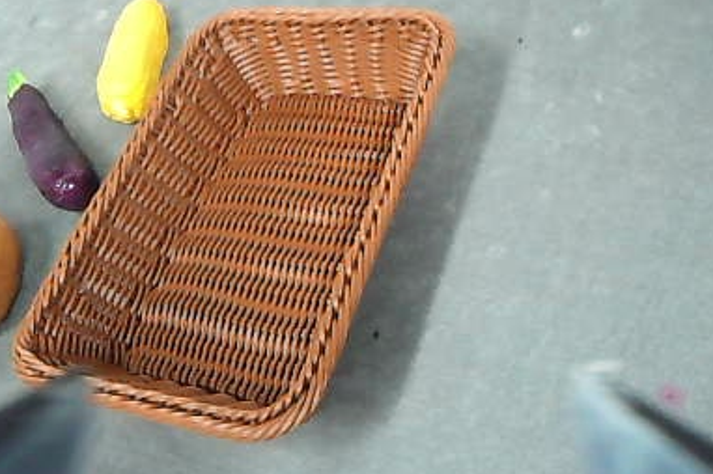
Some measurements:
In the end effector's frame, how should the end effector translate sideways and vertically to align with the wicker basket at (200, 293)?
Shift 0.093 metres left and 0.156 metres down.

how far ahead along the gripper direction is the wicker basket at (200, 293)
That'd be 0.368 metres.

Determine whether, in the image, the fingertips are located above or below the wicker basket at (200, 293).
The fingertips appear below the wicker basket at (200, 293) in the image.

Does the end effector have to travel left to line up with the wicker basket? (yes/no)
yes

